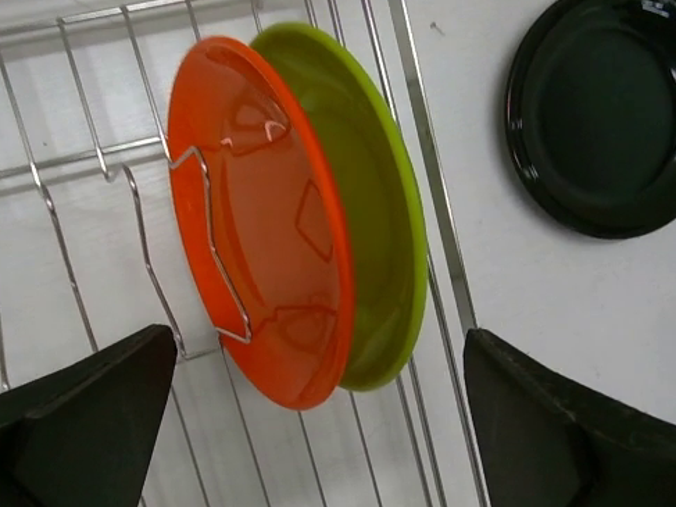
the spot at (382, 29) depth value = 31 centimeters
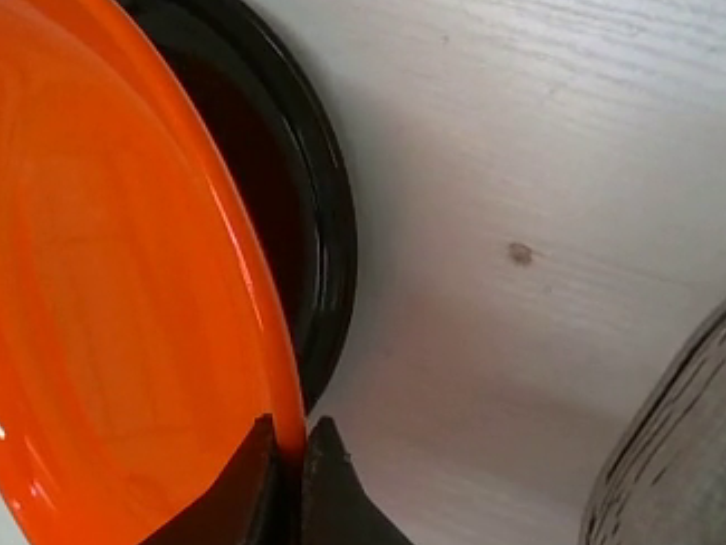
the spot at (673, 481) depth value = 21 centimeters
